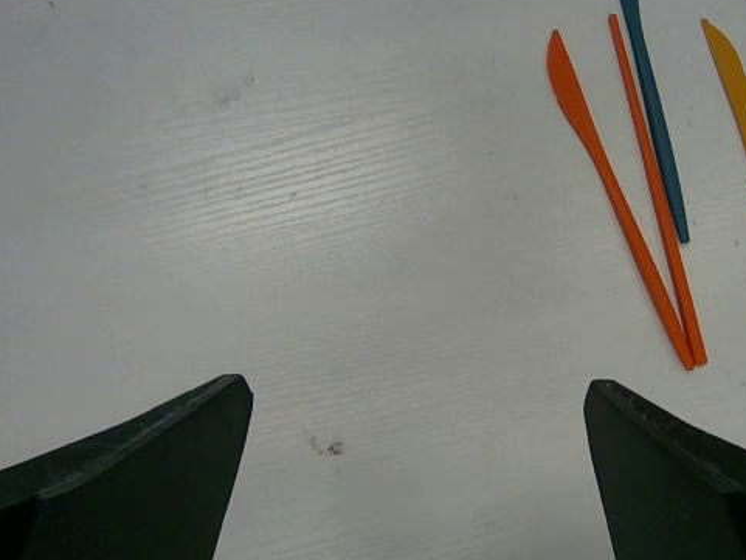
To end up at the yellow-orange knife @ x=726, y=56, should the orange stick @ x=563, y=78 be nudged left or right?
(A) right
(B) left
(A) right
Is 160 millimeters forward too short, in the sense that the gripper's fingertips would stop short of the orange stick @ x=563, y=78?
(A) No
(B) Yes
(B) Yes
